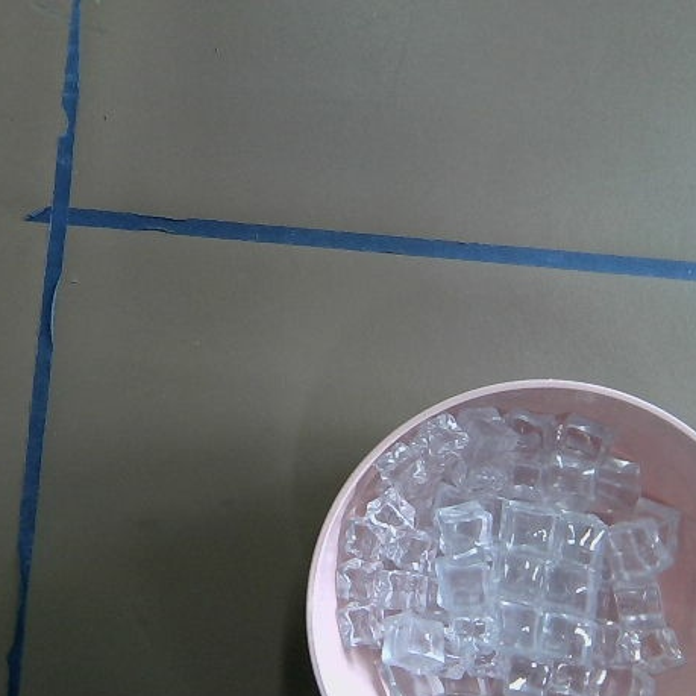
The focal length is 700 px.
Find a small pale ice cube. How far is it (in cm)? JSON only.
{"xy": [360, 620], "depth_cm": 34.8}
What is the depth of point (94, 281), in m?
0.405
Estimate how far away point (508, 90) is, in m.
0.392
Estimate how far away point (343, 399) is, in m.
0.399
